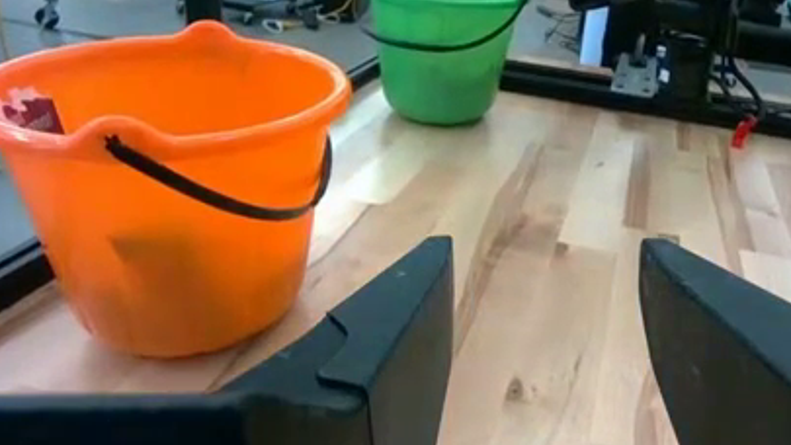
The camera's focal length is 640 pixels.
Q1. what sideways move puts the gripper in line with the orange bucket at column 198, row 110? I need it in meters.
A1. Left 0.190 meters.

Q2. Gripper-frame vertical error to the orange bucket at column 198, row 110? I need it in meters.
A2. Down 0.050 meters.

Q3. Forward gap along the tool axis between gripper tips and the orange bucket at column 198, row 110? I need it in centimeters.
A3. 27.3 centimeters.

